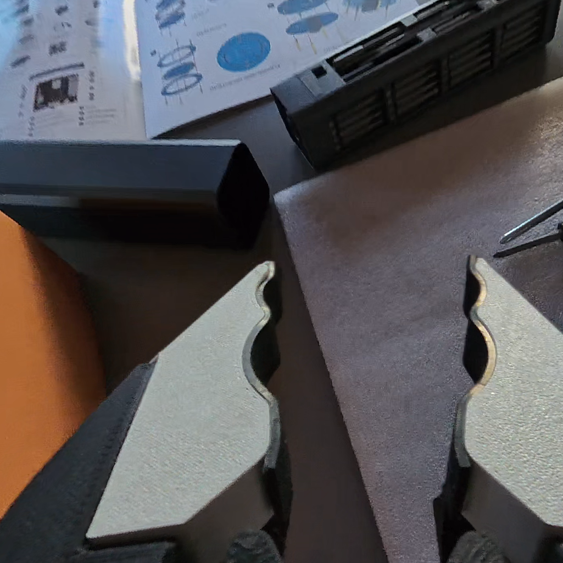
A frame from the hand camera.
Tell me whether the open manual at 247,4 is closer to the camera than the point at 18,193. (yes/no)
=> No.
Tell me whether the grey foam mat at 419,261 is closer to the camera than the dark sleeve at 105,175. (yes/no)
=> Yes.
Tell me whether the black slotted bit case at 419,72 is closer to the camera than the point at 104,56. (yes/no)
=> Yes.
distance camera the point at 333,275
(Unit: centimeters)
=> 22.2 centimeters.
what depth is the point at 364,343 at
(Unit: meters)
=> 0.198 meters.
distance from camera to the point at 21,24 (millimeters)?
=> 440 millimeters.
